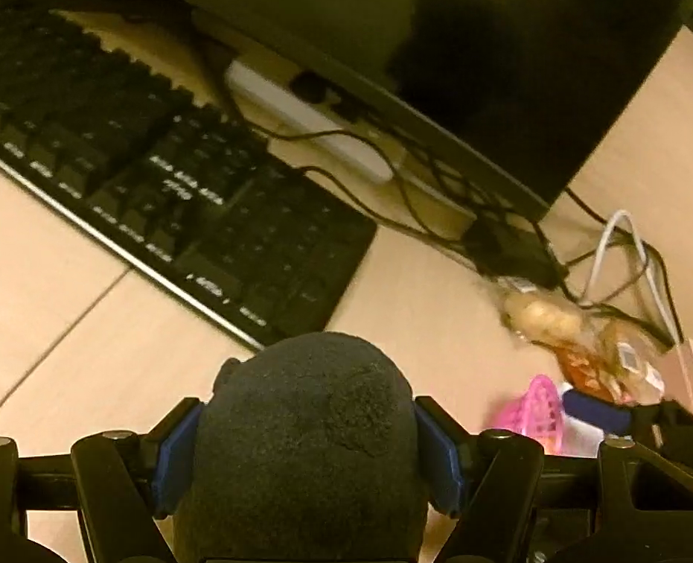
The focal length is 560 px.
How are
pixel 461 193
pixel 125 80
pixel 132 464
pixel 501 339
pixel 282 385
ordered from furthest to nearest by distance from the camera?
pixel 461 193, pixel 501 339, pixel 125 80, pixel 282 385, pixel 132 464

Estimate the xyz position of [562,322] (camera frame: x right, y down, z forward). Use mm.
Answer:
(161, 31, 405)

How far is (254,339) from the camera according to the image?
26.4 cm

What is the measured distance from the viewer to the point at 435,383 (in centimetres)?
33.1

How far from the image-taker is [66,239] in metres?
0.25

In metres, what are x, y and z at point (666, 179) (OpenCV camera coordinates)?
(0.294, -0.091, 0.458)

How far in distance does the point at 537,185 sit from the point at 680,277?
0.26m

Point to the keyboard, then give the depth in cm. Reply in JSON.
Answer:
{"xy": [95, 140], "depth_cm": 26.6}

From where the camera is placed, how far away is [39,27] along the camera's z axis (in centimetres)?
29.6

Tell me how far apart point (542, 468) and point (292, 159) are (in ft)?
1.15

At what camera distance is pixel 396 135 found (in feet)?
1.55

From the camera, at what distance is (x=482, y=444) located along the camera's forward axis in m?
0.10

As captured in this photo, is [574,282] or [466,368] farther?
[574,282]

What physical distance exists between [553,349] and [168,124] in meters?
0.33

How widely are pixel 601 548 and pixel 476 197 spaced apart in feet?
1.48

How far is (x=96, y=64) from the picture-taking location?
0.982ft

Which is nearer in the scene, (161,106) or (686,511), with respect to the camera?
(686,511)

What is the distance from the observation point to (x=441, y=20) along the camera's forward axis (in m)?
0.32
